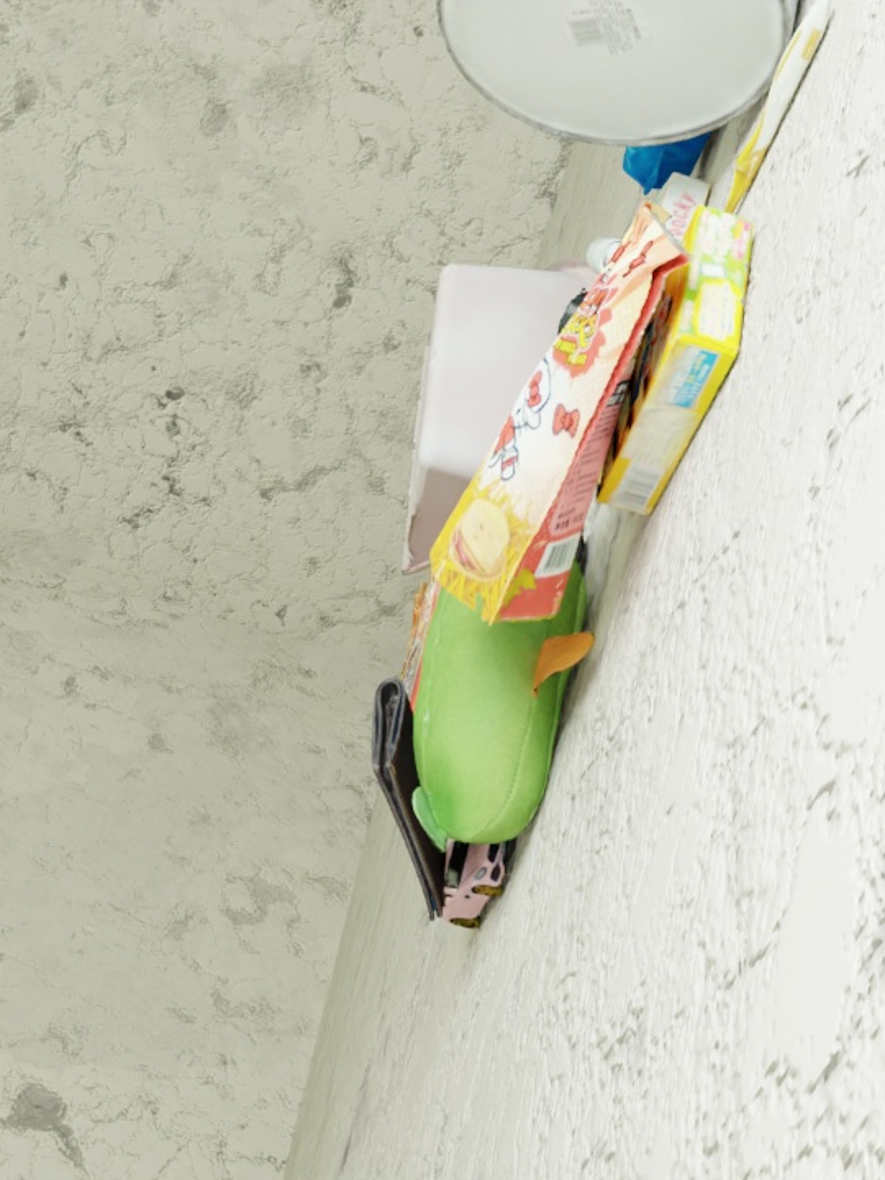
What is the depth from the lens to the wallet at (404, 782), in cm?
92.6
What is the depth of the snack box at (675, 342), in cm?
74.6
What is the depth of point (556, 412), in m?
0.71
